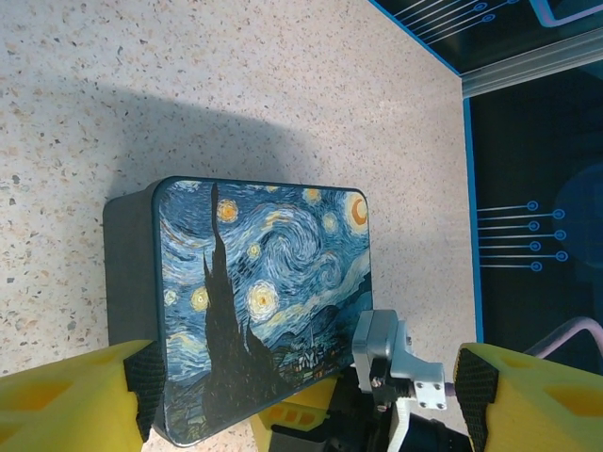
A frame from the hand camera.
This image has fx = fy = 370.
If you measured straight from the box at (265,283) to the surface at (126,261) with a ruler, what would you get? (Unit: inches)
2.9 inches

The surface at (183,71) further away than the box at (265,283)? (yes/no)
yes

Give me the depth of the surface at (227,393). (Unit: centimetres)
18.8 centimetres

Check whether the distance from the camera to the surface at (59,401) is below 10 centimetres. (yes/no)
yes

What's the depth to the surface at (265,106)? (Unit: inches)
12.6 inches

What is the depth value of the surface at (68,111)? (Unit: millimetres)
208 millimetres

